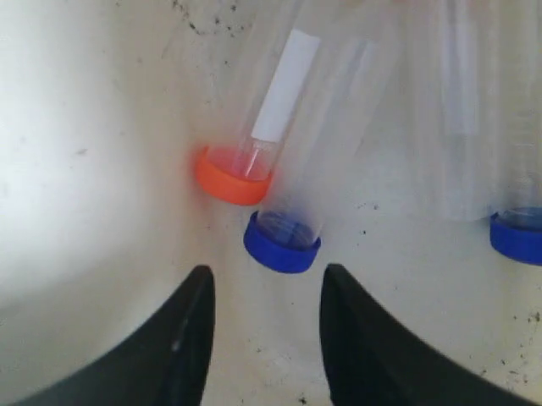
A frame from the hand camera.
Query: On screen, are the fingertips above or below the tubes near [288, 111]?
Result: Below
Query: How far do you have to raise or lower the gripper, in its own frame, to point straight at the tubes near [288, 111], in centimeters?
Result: Up by 3.8cm
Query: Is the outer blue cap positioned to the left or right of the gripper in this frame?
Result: Right
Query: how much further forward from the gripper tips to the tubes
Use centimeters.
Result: 8.7cm
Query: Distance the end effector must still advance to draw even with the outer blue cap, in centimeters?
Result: 4.5cm
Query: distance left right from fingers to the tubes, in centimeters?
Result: Right by 1.0cm
